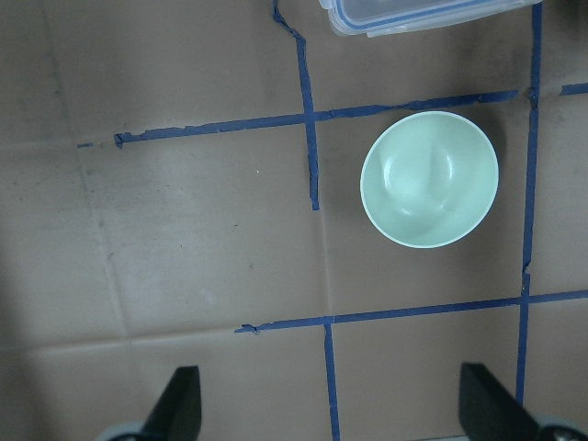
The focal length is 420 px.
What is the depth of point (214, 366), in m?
0.526
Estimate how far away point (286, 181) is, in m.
0.465
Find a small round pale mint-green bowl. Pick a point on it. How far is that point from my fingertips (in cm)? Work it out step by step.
Where the fingertips would meet: at (328, 377), depth ≈ 16.0 cm
Small round pale mint-green bowl: at (429, 174), depth ≈ 45.9 cm
Ahead = object depth - fingertip depth = 45.9 - 16.0 = 29.9 cm
Right of the fingertips ≈ 13.0 cm
Down from the fingertips ≈ -10.7 cm
Total distance = sqrt(ahead^2 + right^2 + down^2) = sqrt(29.9^2 + 13.0^2 + (-10.7)^2) = 34.3 cm
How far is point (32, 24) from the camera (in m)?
0.418
